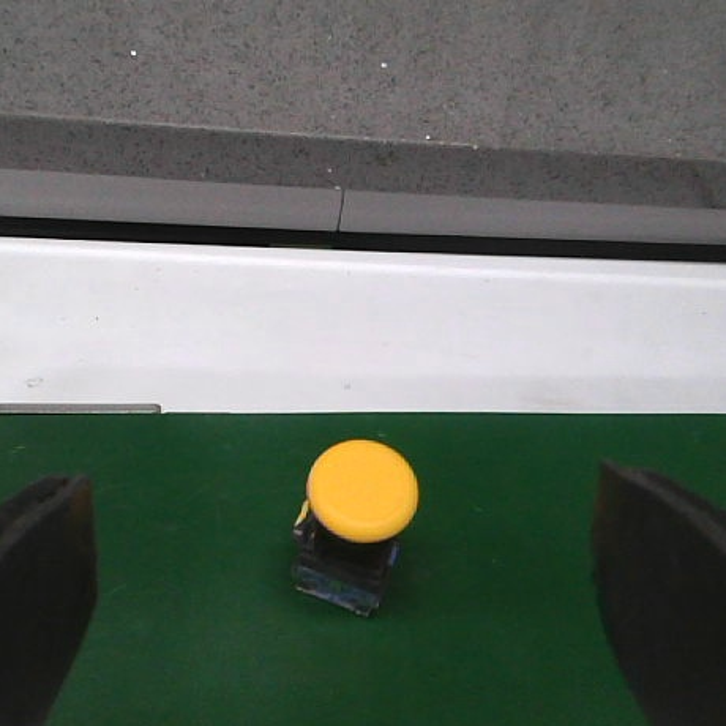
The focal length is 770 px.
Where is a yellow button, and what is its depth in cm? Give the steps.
Pixel: (363, 485)
Opposite edges: (306, 491), (417, 491)
Apparent span = 417 - 306 = 111 px
Actual span ~ 3.9 cm
Depth = focal length * actual span / apparent span = 770 * 3.9 / 111 = 27.1 cm
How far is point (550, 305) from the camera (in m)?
0.53
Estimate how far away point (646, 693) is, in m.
0.09
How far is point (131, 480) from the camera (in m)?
0.34
